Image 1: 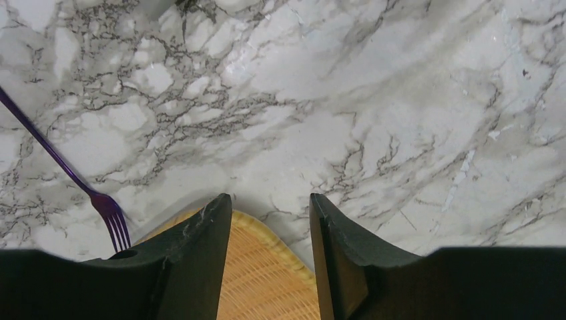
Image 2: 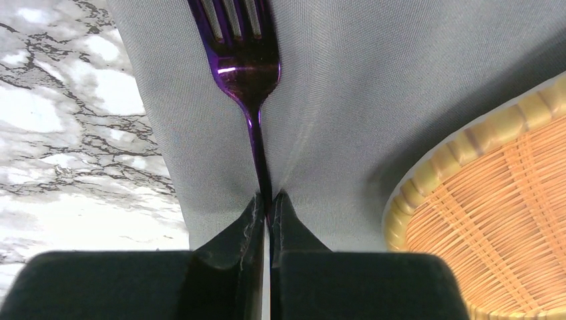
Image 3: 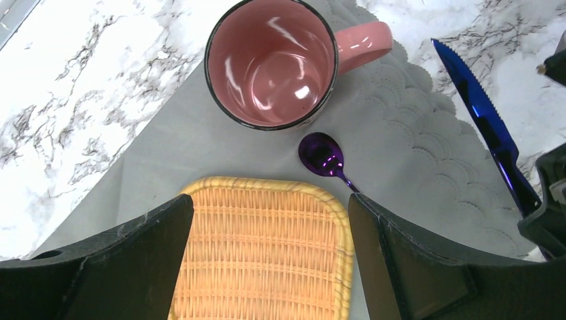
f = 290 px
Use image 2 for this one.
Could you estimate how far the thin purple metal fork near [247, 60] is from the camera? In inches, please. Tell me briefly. 3.8 inches or so.
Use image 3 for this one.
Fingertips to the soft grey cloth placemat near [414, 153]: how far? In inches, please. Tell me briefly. approx 7.9 inches
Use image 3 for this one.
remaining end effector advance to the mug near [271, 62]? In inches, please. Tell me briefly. 7.2 inches ahead.
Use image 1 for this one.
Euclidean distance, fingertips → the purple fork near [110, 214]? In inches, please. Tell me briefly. roughly 8.5 inches
